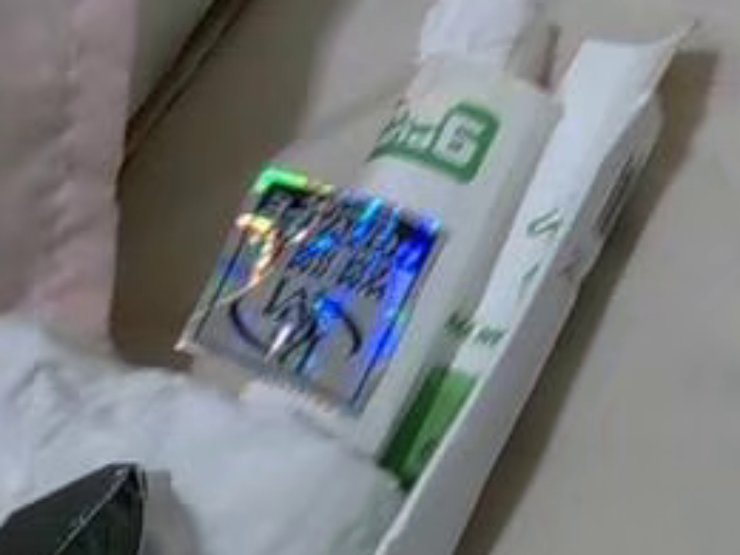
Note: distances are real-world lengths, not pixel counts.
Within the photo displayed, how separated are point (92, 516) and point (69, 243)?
0.222 ft

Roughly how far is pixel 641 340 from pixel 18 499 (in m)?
0.069

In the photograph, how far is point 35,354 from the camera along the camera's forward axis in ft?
0.414

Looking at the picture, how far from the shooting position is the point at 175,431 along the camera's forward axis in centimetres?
11.6

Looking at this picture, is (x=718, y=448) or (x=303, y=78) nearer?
(x=718, y=448)

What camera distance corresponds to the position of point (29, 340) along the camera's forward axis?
0.128 metres

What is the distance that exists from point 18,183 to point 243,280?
3.5 centimetres

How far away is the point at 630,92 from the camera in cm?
13.1

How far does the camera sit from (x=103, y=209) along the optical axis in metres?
0.156

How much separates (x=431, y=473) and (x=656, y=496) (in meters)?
0.026

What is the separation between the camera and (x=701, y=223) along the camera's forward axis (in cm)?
13.1

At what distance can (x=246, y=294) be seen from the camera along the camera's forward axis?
13.4 centimetres

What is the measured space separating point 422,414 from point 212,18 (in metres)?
0.094

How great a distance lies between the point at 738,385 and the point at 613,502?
0.018m

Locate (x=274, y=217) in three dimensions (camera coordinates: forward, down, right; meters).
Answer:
(0.136, -0.007, -0.011)

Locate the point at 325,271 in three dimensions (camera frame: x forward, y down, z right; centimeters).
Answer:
(13.1, -0.1, -0.5)

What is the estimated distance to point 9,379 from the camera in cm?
12.5

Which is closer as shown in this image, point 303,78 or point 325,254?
point 325,254

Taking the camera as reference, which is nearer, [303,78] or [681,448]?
[681,448]

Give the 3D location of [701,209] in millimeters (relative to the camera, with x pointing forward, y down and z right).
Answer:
(132, -8, 38)

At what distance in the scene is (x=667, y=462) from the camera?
0.391ft
